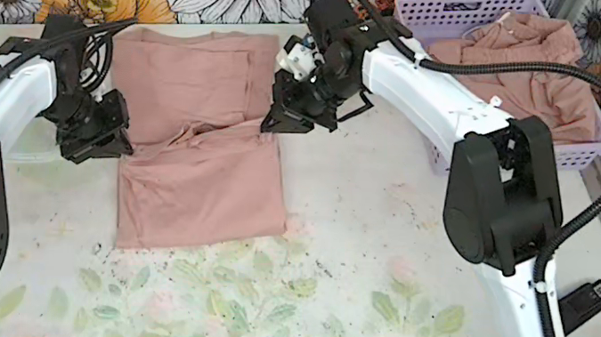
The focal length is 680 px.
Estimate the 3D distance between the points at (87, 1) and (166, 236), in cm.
48.9
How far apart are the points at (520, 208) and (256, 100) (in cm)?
54.1
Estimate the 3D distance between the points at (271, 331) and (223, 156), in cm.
25.0
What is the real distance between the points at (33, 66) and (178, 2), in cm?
55.2
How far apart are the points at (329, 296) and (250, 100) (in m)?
0.345
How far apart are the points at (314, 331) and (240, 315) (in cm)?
9.9
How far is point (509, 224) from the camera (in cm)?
63.3
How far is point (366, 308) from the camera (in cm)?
91.4
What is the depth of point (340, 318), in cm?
89.4
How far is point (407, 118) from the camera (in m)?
0.723
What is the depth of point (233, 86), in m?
1.138
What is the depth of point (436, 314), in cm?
90.2
